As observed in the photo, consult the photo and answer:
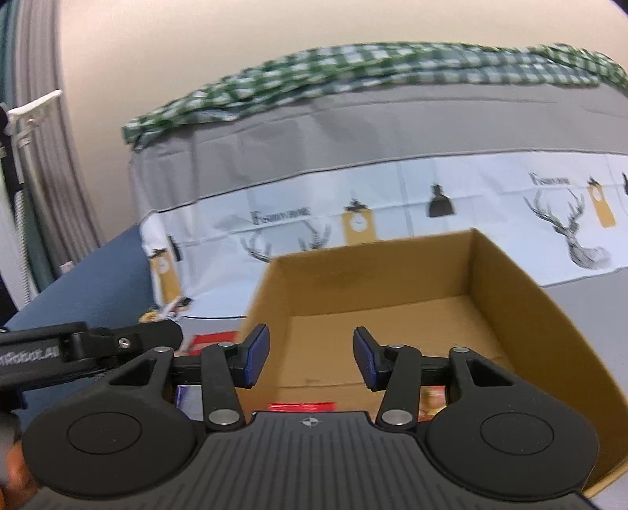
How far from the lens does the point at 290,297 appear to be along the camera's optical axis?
0.416m

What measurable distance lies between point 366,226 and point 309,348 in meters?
0.288

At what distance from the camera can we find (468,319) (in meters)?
0.346

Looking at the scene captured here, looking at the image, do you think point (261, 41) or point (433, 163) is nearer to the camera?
point (433, 163)

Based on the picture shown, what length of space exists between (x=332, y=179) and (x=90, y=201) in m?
0.902

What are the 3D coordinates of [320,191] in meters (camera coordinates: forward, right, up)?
(0.572, 0.017, 0.142)

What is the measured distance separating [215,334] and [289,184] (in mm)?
324

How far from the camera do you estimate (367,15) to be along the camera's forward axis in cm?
57.3

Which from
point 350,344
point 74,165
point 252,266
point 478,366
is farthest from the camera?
point 74,165

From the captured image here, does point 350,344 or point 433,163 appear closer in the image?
point 350,344

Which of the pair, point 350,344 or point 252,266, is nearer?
point 350,344

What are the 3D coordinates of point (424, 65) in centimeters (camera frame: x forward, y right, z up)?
(48.7, 24.0, 42.1)

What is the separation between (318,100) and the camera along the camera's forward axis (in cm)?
53.8

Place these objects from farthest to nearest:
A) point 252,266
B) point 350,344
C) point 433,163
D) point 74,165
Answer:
point 74,165 > point 252,266 > point 433,163 > point 350,344

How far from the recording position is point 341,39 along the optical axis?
24.16 inches

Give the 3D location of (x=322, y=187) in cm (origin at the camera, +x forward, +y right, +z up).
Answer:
(57.1, 2.1, 15.0)

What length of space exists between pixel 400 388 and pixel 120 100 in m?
1.060

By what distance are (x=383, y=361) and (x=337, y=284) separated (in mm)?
307

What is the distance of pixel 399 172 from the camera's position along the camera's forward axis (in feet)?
1.778

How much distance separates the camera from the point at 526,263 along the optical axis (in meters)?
0.454

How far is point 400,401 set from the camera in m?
0.061

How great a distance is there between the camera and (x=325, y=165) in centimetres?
56.4

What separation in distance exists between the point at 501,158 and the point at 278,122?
0.479m
